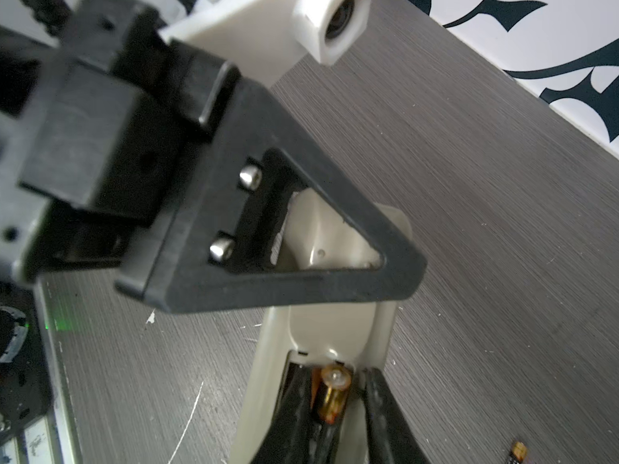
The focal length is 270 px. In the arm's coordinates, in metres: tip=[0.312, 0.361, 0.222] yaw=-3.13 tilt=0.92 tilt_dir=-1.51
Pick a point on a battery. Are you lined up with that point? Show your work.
Battery: at (332, 396)
Going straight down, the gripper lands at: (337, 381)
Gap right in the image ~ -0.001 m
Gap up in the image ~ -0.004 m
Image right, in the arm's axes = (cos(yaw), sin(yaw)) = (cos(-3.13), sin(-3.13)) = (-1.000, -0.012)
Image up, in the arm's axes = (-sin(yaw), cos(yaw)) = (0.012, -1.000)
Move = gap right * image right + gap up * image up = -0.001 * (-1.000, -0.012) + (-0.004) * (0.012, -1.000) = (0.001, 0.004) m
Goal = tip + move = (0.312, 0.361) + (0.001, 0.004) = (0.313, 0.365) m
Distance to move = sqrt(0.001**2 + 0.004**2) = 0.004 m
Lined up (within 0.02 m)? 0.004 < 0.02, so yes
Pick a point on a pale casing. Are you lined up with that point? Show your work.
Pale casing: at (348, 325)
Going straight down, the gripper lands at: (337, 381)
Gap right in the image ~ 0.005 m
Gap up in the image ~ 0.017 m
Image right, in the arm's axes = (cos(yaw), sin(yaw)) = (cos(-3.13), sin(-3.13)) = (-1.000, -0.012)
Image up, in the arm's axes = (-sin(yaw), cos(yaw)) = (0.012, -1.000)
Move = gap right * image right + gap up * image up = 0.005 * (-1.000, -0.012) + 0.017 * (0.012, -1.000) = (-0.005, -0.017) m
Goal = tip + move = (0.312, 0.361) + (-0.005, -0.017) = (0.307, 0.344) m
Distance to move = sqrt((-0.005)**2 + (-0.017)**2) = 0.018 m
Lined up (within 0.02 m)? 0.018 < 0.02, so yes
